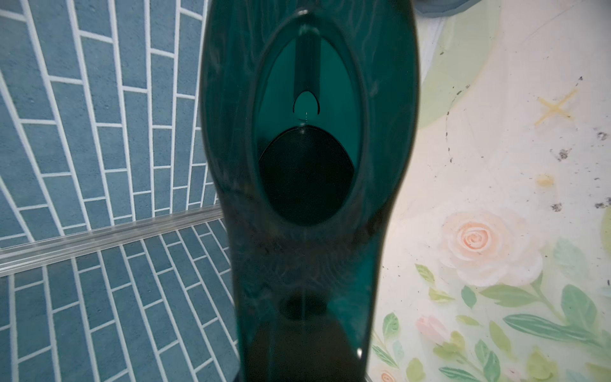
Tell me how far into the scene the surface at (214,241) sits, measured from the camera.
Options: 28.3cm | 59.7cm
Answer: 59.7cm
Distance from camera: which is greater, the surface at (164,211) or the surface at (510,294)?
Options: the surface at (510,294) | the surface at (164,211)
Answer: the surface at (164,211)
Which is nearer in depth, the surface at (93,98) or the surface at (172,359)?
Options: the surface at (93,98) | the surface at (172,359)
Answer: the surface at (93,98)
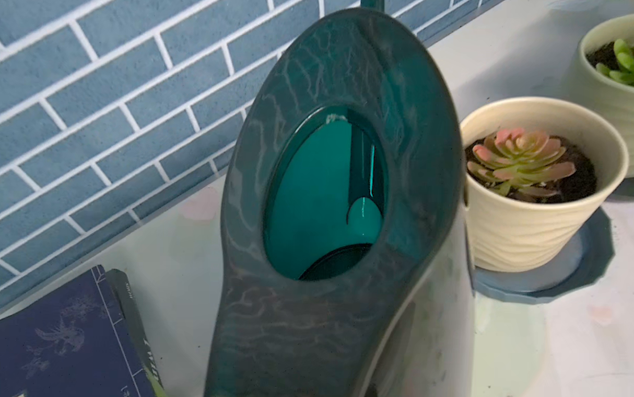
Tell me how far into the scene the surface at (43,216) sits, measured from the camera.
Options: 34.9cm | 63.1cm | 10.7cm | 19.3cm
Answer: 34.9cm
Distance from camera: which is greater, the surface at (222,136) or the surface at (536,229)?
Options: the surface at (536,229) | the surface at (222,136)
Answer: the surface at (222,136)
Which is nearer in depth, the surface at (15,99) or the surface at (435,2)?
Options: the surface at (435,2) | the surface at (15,99)
Answer: the surface at (15,99)
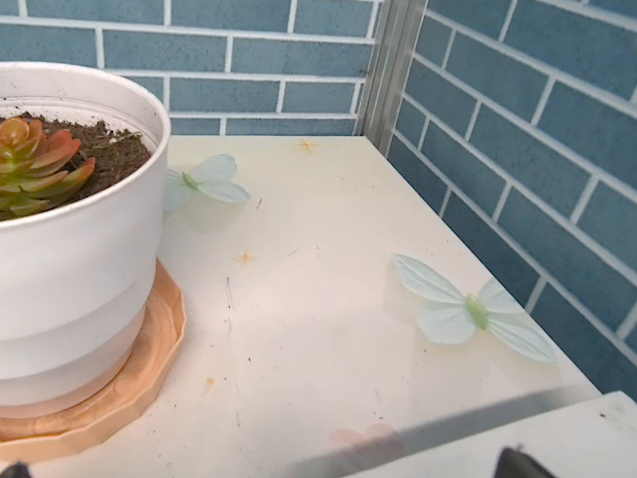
Tell me how far into the scene the surface at (339,191) sits, measured from the camera.
Options: 20.0cm | 43.2cm
Answer: 43.2cm
Distance from camera: which is greater, the surface at (608,129) or the surface at (399,58)?
Options: the surface at (608,129) | the surface at (399,58)
Answer: the surface at (399,58)
Which is nearer in depth, the surface at (614,463) or the surface at (613,121)?
Options: the surface at (613,121) | the surface at (614,463)
Answer: the surface at (614,463)
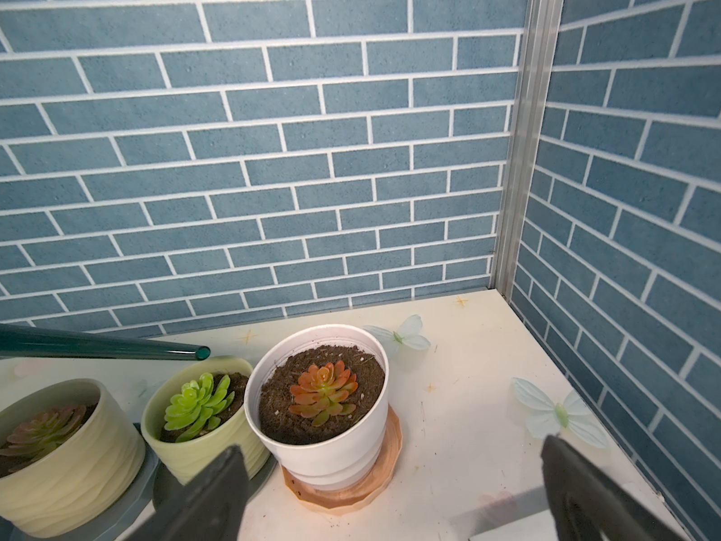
Tell me how far into the scene the surface at (573,383) sits, measured from the camera.
Options: 29.8cm | 61.6cm | 42.8cm | 20.7cm
Answer: 42.8cm
Which is nearer in depth, the surface at (27,257) or the surface at (232,50)?
Options: the surface at (27,257) | the surface at (232,50)
Answer: the surface at (232,50)
